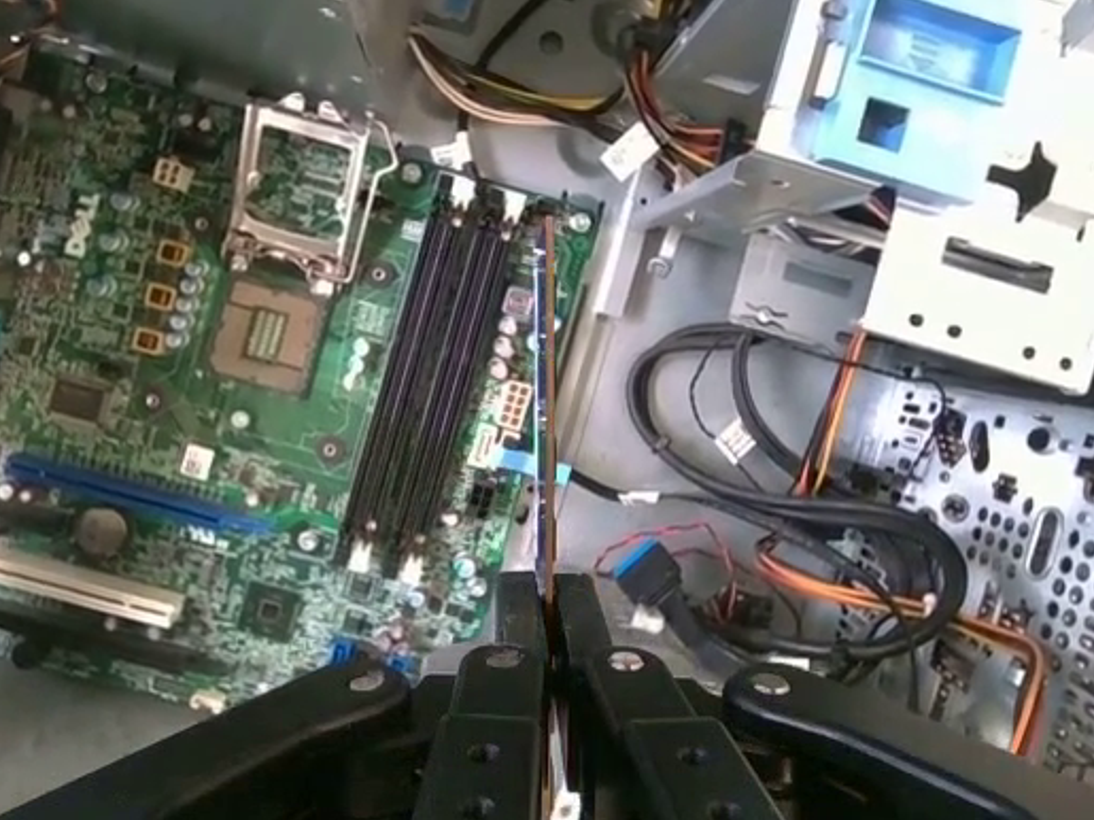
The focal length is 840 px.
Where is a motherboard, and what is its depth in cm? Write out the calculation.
Position in the image: (243, 368)
Edge pixels: (160, 695), (320, 109)
Apparent size = sqrt((320 - 160)^2 + (695 - 109)^2) = 607 px
Actual size ≈ 24.9 cm
Distance from the camera = focal length * actual size / apparent size = 840 * 24.9 / 607 = 34.5 cm
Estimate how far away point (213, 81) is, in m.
0.346
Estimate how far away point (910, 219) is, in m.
0.207
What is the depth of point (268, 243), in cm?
33.9
